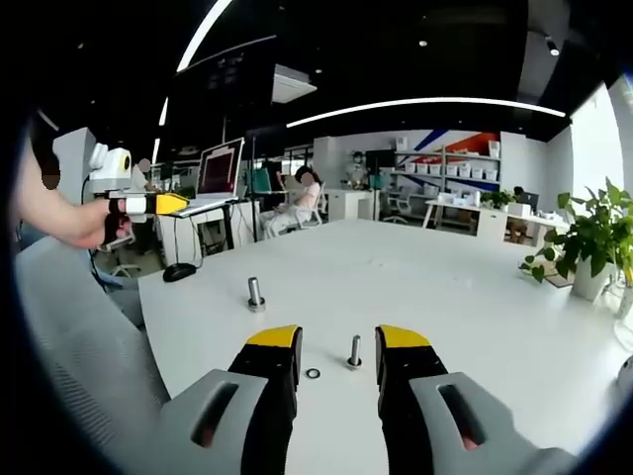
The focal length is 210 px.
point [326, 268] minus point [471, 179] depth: -329 cm
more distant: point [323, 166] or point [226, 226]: point [323, 166]
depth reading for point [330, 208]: 365 cm
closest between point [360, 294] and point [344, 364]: point [344, 364]
